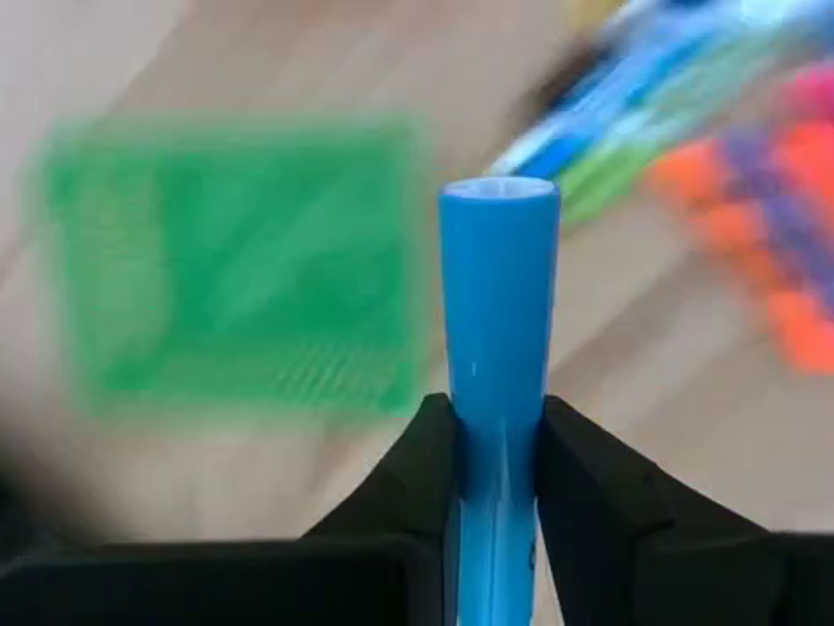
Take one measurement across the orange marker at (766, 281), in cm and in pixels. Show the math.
Physical size ≈ 12.6 cm
Edges: (674, 151), (830, 371)
Size in pixels = √((830 - 674)² + (371 - 151)²) = 270 px
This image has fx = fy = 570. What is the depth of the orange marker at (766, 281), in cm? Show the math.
Depth = focal length · physical size / size in pixels = 570 · 12.6 / 270 = 26.6 cm
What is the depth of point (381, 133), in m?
0.257
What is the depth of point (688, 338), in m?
0.264
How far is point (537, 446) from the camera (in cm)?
9.2
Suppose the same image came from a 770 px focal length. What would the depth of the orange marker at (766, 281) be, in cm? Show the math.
Depth = focal length · physical size / size in pixels = 770 · 12.6 / 270 = 35.9 cm
